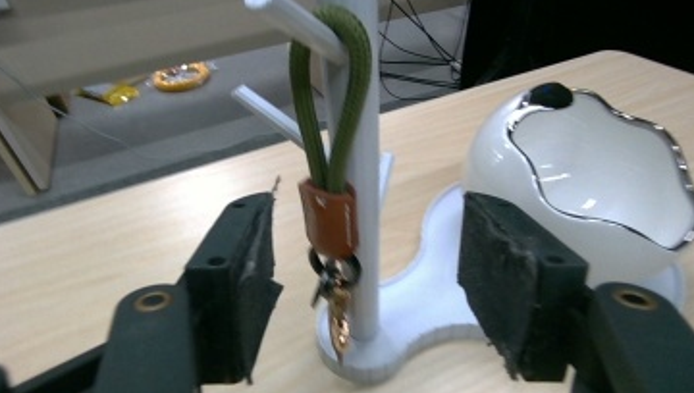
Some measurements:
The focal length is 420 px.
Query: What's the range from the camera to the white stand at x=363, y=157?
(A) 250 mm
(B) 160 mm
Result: B
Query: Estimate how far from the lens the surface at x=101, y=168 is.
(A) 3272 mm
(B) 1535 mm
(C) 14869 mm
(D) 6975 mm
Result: B
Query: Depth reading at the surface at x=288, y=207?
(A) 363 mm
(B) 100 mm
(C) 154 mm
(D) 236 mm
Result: A
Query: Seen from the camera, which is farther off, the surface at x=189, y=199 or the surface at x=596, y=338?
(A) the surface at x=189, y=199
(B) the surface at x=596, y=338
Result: A
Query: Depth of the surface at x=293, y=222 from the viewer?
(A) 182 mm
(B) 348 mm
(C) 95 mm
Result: B
